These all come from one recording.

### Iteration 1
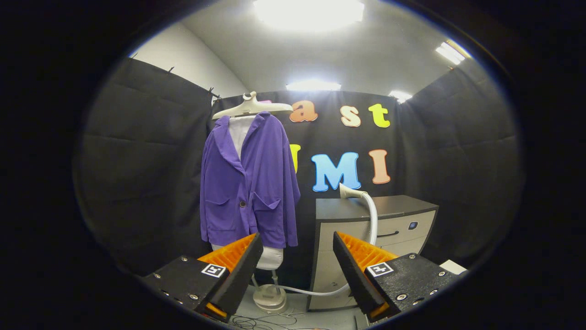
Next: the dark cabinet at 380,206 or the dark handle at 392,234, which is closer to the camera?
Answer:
The dark handle
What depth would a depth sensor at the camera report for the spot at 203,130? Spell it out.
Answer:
One thousand seventy-one millimetres

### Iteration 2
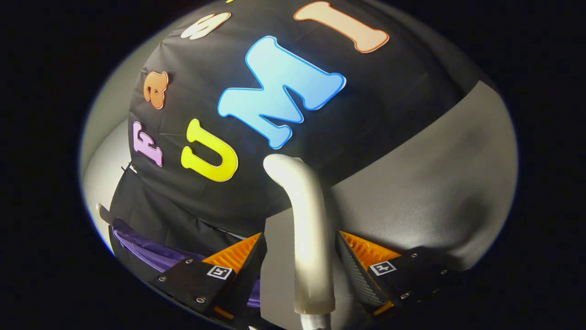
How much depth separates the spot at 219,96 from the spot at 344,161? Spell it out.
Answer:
One hundred twenty-seven millimetres
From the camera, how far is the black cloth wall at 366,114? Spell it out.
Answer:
Three hundred eighty-seven millimetres

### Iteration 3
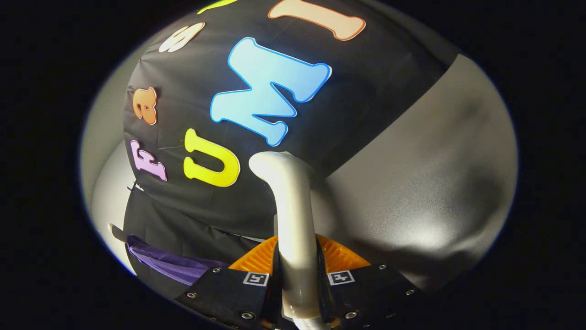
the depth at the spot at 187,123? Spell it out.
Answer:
Four hundred twenty-three millimetres

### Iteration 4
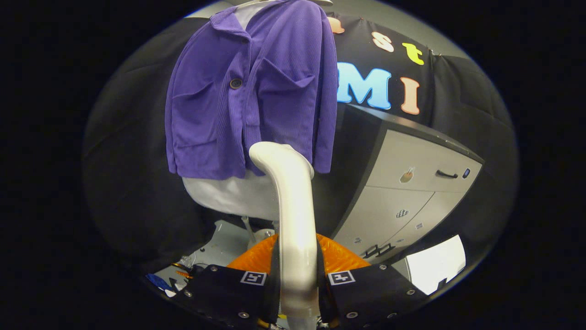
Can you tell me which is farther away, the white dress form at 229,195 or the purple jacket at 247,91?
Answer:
The white dress form
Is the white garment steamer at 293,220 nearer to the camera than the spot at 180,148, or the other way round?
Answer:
The white garment steamer at 293,220
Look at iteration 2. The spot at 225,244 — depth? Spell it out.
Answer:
Eight hundred sixty-one millimetres
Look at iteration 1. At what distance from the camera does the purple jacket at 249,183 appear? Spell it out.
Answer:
Four hundred eighty-one millimetres
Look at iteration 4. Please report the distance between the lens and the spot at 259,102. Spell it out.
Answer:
Two hundred eleven millimetres
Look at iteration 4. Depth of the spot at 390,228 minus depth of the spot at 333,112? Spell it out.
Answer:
One hundred twenty-nine millimetres
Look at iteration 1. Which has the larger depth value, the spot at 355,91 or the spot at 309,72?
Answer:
The spot at 309,72
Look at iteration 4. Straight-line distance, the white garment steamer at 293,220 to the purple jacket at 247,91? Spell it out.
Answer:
Two hundred eleven millimetres
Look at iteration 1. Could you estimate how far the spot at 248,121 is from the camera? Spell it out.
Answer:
Five hundred thirty-four millimetres
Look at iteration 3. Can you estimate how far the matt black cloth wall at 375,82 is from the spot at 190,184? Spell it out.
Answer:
Nine hundred fifty-four millimetres
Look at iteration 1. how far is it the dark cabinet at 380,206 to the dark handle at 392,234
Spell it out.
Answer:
One hundred forty-one millimetres
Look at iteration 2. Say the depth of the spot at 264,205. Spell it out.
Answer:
Seven hundred twenty millimetres
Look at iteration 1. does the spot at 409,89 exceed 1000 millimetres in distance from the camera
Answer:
Yes
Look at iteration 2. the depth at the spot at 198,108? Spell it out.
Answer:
Four hundred five millimetres
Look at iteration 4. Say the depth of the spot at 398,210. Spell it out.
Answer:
Three hundred eighteen millimetres
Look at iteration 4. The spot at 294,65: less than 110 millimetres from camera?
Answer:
No
